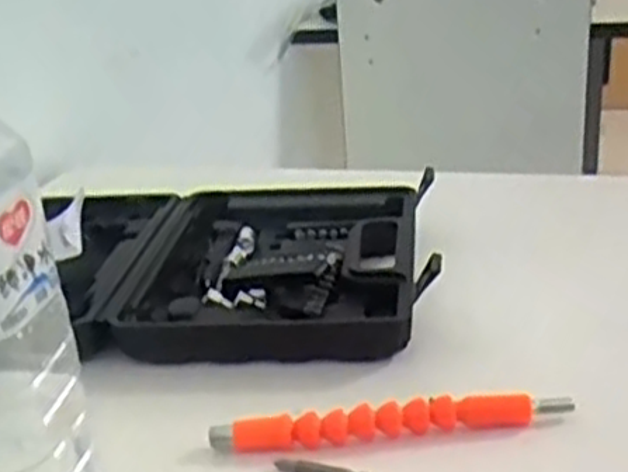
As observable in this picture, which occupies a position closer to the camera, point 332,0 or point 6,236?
point 6,236

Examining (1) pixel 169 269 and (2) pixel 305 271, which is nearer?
(2) pixel 305 271

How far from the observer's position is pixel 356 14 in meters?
1.388

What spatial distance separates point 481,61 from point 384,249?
33.15 inches

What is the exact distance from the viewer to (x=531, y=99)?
1.396m

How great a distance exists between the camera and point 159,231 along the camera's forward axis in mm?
621

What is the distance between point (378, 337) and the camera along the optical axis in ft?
1.592

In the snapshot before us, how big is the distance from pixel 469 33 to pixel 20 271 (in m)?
1.113

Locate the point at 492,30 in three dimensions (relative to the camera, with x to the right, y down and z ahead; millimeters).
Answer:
(254, -292, 1331)

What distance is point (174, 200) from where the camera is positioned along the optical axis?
2.166 feet

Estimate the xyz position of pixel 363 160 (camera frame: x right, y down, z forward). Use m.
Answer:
(0.079, -0.121, 1.500)

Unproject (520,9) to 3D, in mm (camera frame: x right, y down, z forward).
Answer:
(284, -312, 1290)

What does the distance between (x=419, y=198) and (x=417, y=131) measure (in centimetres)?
86.4

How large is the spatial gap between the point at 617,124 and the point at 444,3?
1257 mm

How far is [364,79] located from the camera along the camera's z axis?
1.434 meters

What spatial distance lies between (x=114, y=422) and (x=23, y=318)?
138mm

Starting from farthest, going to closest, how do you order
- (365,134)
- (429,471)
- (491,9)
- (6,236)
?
1. (365,134)
2. (491,9)
3. (429,471)
4. (6,236)

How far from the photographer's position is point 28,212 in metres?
0.333

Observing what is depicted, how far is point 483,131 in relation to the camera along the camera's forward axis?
1.453 meters

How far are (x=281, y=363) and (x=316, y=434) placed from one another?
0.259 feet

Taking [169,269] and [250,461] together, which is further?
[169,269]

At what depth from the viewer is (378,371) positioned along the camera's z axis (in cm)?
49.2

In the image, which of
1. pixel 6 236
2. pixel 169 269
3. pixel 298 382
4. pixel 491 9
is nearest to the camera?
pixel 6 236
